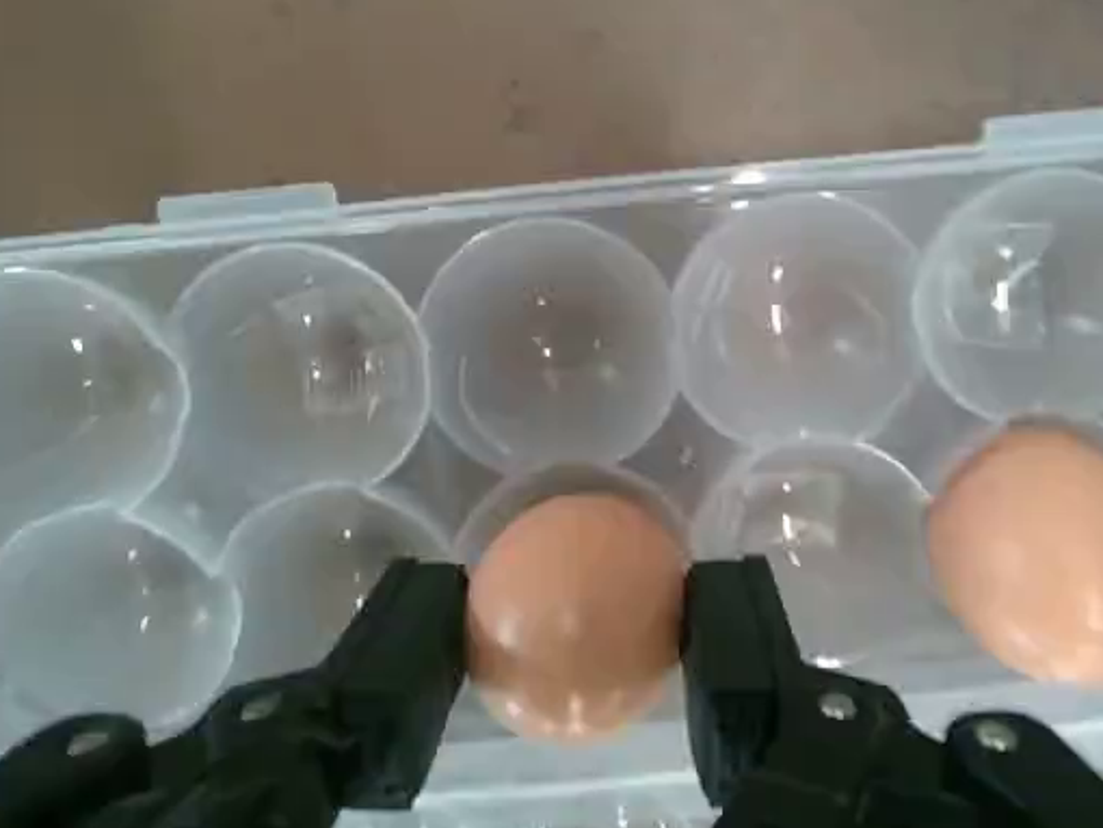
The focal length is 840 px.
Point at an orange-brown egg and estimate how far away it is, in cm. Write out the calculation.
Pixel: (576, 608)
Edges: (563, 735), (585, 493)
Size in the image = √((585 − 563)² + (735 − 493)²) = 243 px
True size ≈ 3.7 cm
Depth = focal length × true size / size in the image = 840 × 3.7 / 243 = 12.8 cm
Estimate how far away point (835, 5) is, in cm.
17.3
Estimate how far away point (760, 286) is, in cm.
16.8
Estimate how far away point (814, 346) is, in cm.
17.1
